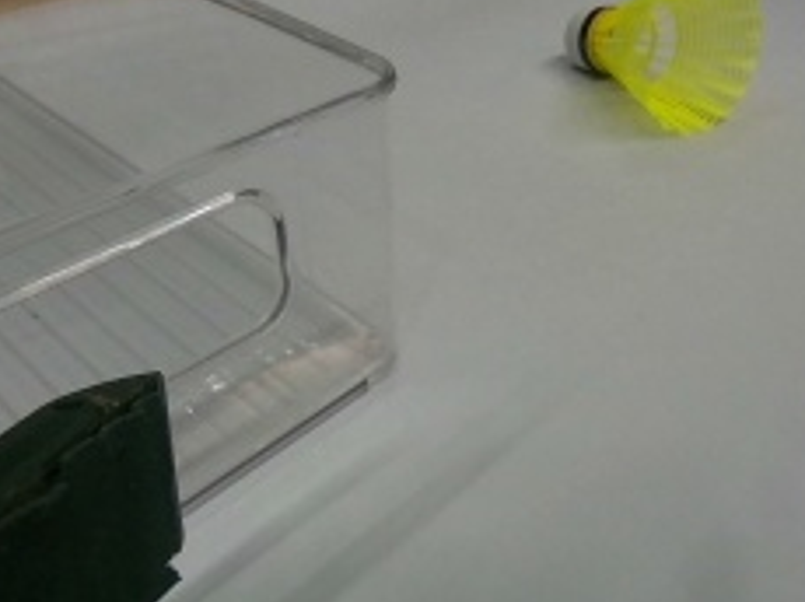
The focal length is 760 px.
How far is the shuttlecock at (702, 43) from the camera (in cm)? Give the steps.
Real span: about 6.1 cm
Edge pixels: (618, 86), (762, 14)
Apparent span = sqrt((762 - 618)^2 + (86 - 14)^2) = 161 px
Distance from the camera = focal length * real span / apparent span = 760 * 6.1 / 161 = 28.8 cm
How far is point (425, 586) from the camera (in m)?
0.157
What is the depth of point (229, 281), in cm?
22.0
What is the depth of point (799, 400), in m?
0.202
